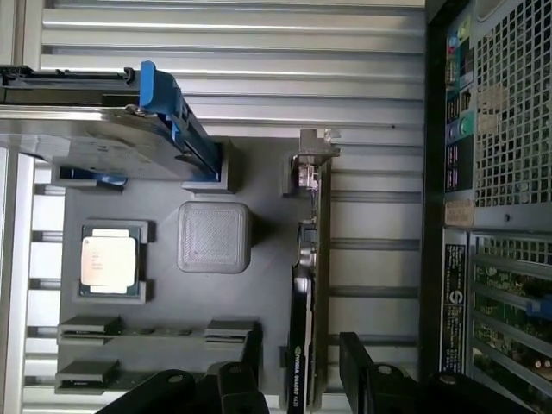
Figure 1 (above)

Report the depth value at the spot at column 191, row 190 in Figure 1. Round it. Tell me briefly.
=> Around 25 centimeters.
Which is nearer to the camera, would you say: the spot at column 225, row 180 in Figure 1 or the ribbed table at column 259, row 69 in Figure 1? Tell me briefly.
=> Looks like the spot at column 225, row 180 in Figure 1.
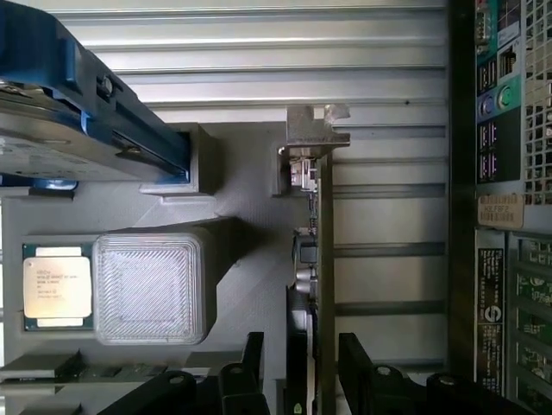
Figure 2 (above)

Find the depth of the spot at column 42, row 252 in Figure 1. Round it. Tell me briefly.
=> About 28 centimeters from the camera.
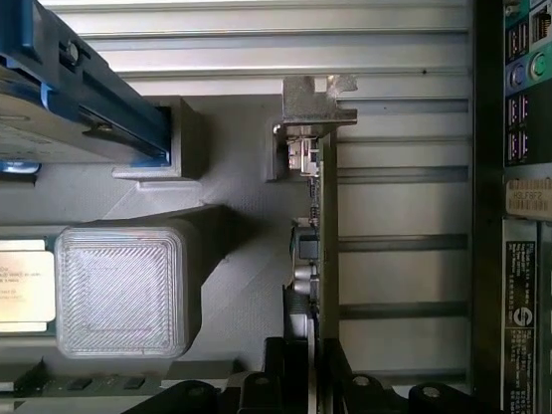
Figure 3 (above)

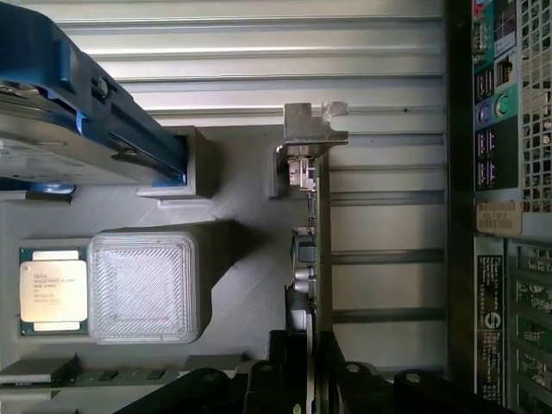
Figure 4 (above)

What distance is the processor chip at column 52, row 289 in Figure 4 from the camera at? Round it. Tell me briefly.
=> 20 centimeters from the camera.
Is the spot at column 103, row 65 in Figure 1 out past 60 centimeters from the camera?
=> nope
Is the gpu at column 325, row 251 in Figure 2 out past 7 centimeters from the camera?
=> yep
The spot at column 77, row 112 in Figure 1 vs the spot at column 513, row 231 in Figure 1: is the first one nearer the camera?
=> yep
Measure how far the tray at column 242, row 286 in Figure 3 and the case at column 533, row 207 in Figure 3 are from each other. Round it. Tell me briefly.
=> Straight line: 15 centimeters.
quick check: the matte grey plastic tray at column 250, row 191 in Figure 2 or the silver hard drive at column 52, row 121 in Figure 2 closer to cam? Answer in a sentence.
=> The silver hard drive is nearer.
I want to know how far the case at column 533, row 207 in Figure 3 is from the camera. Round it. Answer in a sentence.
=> I'd say 18 centimeters.
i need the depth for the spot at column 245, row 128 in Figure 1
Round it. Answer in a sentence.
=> The camera is 28 centimeters from the spot at column 245, row 128 in Figure 1.
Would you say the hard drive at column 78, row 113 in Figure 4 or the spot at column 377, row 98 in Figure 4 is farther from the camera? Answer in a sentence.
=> I think the spot at column 377, row 98 in Figure 4.
